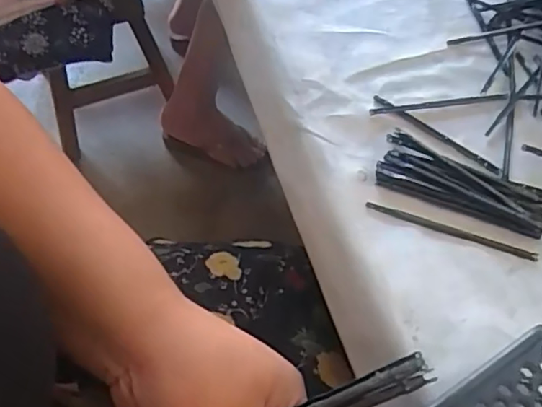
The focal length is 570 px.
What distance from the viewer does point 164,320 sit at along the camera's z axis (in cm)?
28.0

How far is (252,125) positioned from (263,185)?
4.71 inches

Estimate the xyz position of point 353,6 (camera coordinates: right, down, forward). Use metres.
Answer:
(0.091, -0.216, 0.617)

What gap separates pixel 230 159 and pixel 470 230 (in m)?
0.719

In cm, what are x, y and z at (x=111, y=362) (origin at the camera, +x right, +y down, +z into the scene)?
(-7.8, 7.8, 28.9)

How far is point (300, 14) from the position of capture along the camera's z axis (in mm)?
603

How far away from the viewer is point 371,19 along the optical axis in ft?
1.984

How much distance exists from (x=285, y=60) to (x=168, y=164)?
66.1 centimetres

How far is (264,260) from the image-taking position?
528 mm

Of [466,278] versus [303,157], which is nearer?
[466,278]

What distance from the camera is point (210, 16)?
101.1cm

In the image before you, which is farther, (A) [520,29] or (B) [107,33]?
(B) [107,33]

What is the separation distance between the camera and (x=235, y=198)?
1142 mm

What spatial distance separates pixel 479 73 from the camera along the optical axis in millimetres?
552

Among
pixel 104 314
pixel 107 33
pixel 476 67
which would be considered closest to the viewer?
pixel 104 314

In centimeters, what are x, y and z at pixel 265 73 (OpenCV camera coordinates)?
(-0.5, -12.8, 56.5)

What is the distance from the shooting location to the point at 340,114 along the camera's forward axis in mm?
527

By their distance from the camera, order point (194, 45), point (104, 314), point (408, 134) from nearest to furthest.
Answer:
point (104, 314)
point (408, 134)
point (194, 45)

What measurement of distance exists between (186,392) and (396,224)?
0.808 ft

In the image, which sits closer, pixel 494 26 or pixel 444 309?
pixel 444 309

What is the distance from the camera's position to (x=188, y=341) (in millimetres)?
275

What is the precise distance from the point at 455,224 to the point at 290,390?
226 millimetres

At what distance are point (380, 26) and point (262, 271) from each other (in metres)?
0.289
